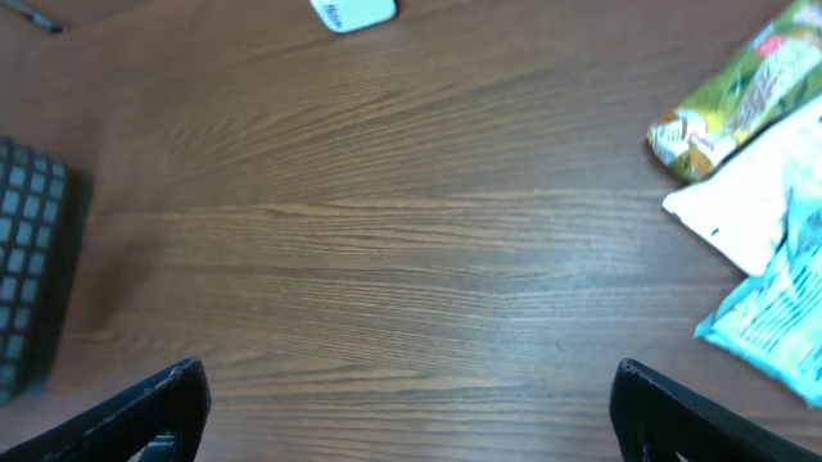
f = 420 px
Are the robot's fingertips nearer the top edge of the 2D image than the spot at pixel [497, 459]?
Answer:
yes
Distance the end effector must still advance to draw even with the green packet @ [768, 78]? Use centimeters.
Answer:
roughly 22 centimeters
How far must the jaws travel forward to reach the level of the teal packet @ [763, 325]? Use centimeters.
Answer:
roughly 14 centimeters
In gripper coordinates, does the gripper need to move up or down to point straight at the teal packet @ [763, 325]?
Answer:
down
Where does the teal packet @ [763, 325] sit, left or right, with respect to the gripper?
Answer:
right
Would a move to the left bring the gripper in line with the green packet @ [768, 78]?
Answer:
no
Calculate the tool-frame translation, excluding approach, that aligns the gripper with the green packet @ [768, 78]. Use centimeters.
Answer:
24 centimeters to the right / 5 centimeters up
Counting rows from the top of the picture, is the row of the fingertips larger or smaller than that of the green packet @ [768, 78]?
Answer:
larger
